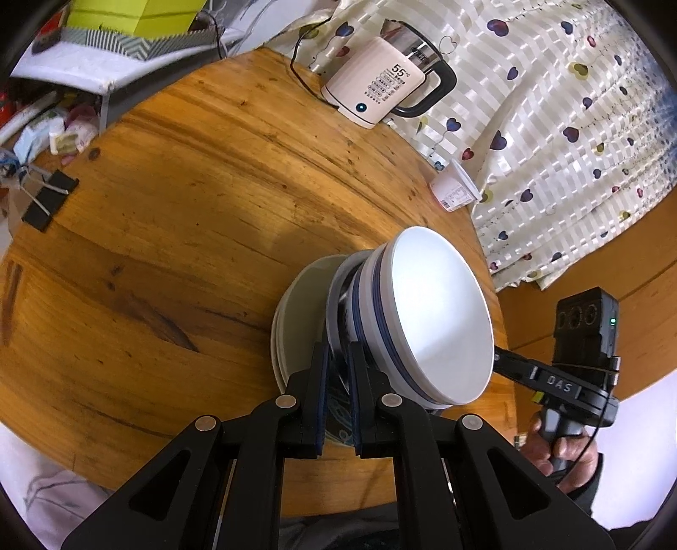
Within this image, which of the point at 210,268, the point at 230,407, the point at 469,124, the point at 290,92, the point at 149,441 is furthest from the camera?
the point at 469,124

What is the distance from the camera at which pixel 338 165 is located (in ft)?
1.088

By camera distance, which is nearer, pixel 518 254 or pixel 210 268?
pixel 210 268

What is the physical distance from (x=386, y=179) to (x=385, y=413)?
407mm

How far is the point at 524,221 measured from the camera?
88.6cm

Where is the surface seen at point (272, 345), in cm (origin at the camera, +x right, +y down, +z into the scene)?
(-4.0, 3.9, 15.7)

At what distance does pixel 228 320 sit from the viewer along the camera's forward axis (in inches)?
6.37

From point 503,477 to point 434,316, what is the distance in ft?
0.340

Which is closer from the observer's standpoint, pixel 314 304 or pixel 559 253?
pixel 314 304

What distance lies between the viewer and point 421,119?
2.031 ft

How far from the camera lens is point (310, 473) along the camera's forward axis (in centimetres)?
14.8

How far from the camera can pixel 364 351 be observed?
0.120 m

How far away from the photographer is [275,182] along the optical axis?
241 mm

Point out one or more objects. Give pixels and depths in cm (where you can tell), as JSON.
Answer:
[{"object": "heart-print curtain", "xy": [571, 127]}, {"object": "stacked white blue-banded bowls", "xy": [423, 322]}, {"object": "round wooden table", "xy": [169, 237], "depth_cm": 15.4}]

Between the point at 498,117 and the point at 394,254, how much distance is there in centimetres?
78.0

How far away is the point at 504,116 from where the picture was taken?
52.0 cm

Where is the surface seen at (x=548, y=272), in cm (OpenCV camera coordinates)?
(97.7, -5.0, 90.5)

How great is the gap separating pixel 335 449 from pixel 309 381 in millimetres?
119
